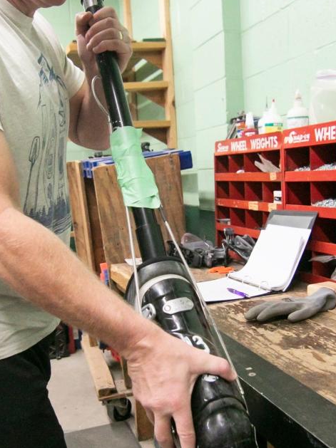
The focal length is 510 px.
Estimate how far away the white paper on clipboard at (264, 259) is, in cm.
164.7
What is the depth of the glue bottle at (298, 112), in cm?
177.2
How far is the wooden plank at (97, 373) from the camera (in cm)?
250.0
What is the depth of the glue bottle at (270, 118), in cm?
195.9
